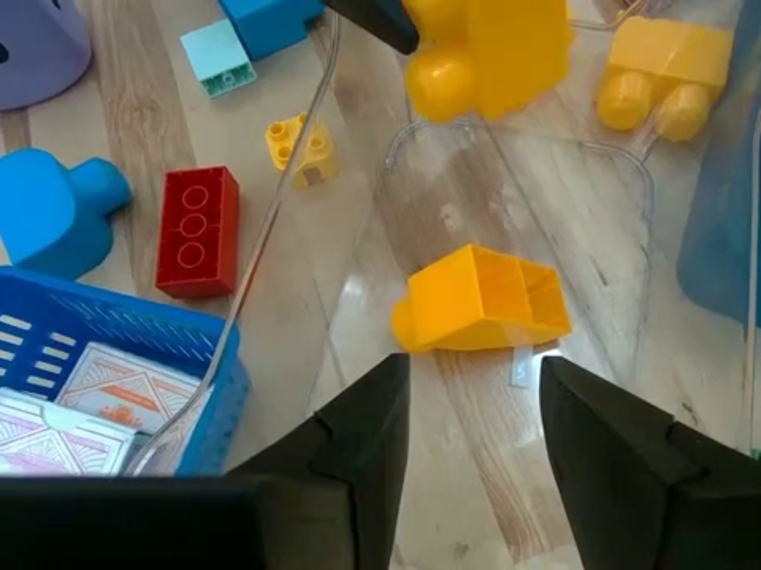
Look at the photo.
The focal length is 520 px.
Given the gripper's current pointing direction, how far ahead of the fingertips is the hollow yellow plastic brick located at (x=482, y=303)? Round it. Say it as you would aloud. Nine centimetres
Gripper needs to go left or right to reach the small blue basket located at (x=32, y=317)? Left
By how much, and which way, is the hollow yellow plastic brick located at (x=482, y=303) off to the side of the gripper? Round it. Say it as you would aloud. Right by one centimetre
From the tips of the fingers, how far forward along the approach axis is the small blue basket located at (x=32, y=317)? Round it. Say it as you would aloud. Eleven centimetres
